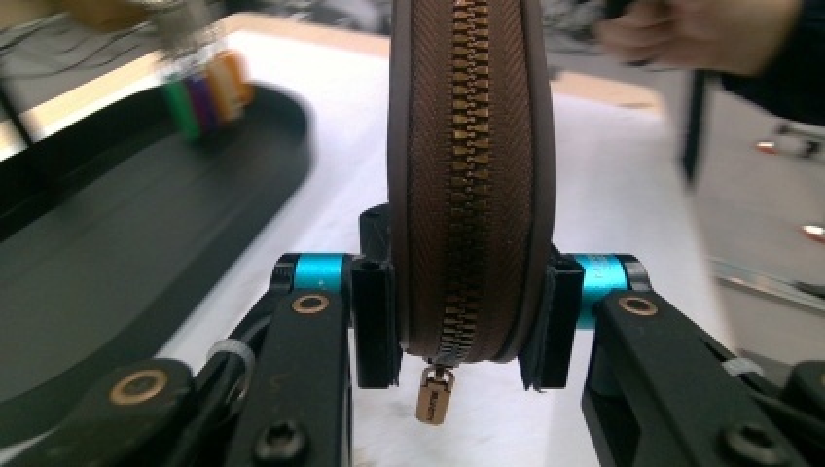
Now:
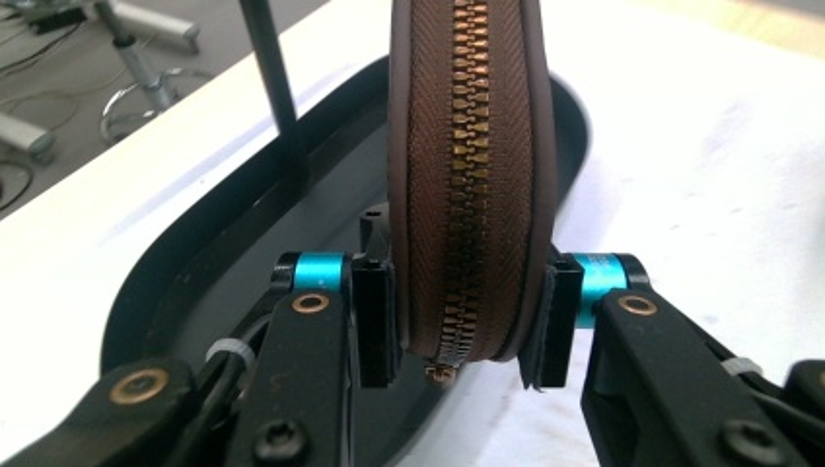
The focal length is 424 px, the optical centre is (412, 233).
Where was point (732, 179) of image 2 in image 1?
hidden
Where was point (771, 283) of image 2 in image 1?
hidden
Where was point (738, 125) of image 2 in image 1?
hidden
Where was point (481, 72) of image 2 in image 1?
moved
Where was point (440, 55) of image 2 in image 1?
moved
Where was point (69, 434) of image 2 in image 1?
on the gripper
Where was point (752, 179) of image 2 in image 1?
hidden
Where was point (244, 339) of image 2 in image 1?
on the gripper
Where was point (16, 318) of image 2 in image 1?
out of view
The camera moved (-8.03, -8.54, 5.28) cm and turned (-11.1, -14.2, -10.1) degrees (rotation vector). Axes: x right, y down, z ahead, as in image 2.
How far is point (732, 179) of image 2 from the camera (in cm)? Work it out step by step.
Match in image 1: hidden, so can't triangulate
Depth by eye ≈ 26.2 cm
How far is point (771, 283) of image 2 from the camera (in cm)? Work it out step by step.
Match in image 1: hidden, so can't triangulate
Depth by eye ≈ 22.1 cm
